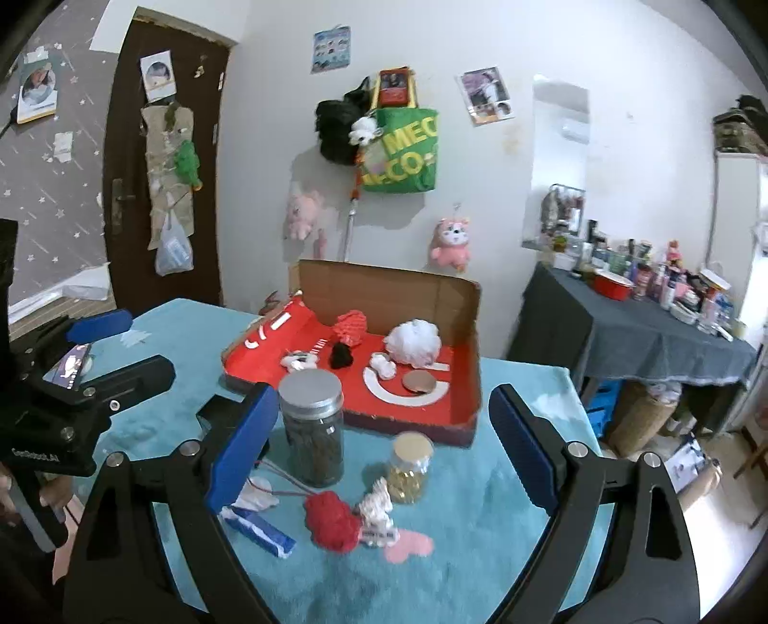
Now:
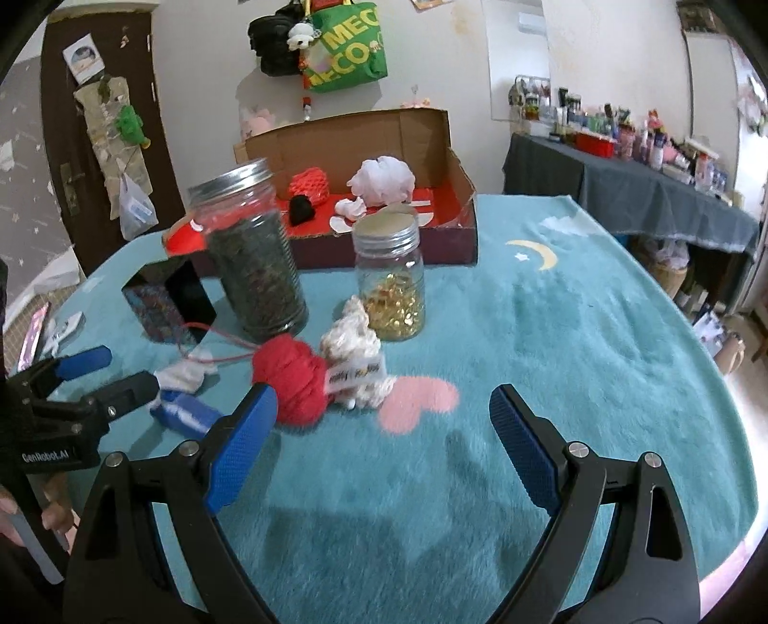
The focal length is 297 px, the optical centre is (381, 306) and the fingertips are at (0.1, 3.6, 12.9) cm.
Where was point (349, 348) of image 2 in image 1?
[377, 519]
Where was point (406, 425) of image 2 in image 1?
[399, 559]
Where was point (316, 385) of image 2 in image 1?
[353, 535]
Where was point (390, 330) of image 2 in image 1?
[400, 499]
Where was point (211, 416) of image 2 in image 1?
[277, 535]
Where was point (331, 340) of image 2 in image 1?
[366, 512]
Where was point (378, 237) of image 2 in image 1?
[408, 462]
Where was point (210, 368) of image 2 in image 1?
[274, 501]
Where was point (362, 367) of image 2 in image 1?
[383, 532]
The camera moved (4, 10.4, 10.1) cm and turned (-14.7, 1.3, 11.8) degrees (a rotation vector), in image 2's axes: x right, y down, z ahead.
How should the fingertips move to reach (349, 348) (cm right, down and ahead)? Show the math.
In image 1: (377, 519)
Lens distortion: too large to triangulate
Depth by eye ~ 15.2 cm
Right of the camera = (x - centre x) * depth / focal length = (349 - 381) * 15.2 / 297 = -1.6 cm
Down from the camera = (y - centre y) * depth / focal length = (348 - 306) * 15.2 / 297 = 2.1 cm
From the fingertips = (right, down, depth) - fingertips = (-1.6, 2.1, 15.2) - (0.1, 3.6, 12.9) = (-1.7, -1.5, 2.3) cm
Is that point where the fingertips would close? no
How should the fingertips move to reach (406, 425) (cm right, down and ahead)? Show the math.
In image 1: (399, 559)
Lens distortion: too large to triangulate
Depth by eye ~ 15.0 cm
Right of the camera ~ 1.3 cm
Down from the camera ~ 6.4 cm
From the fingertips = (right, down, depth) - fingertips = (1.3, 6.4, 15.0) - (0.1, 3.6, 12.9) = (1.2, 2.8, 2.1) cm
Is that point where the fingertips would close? no
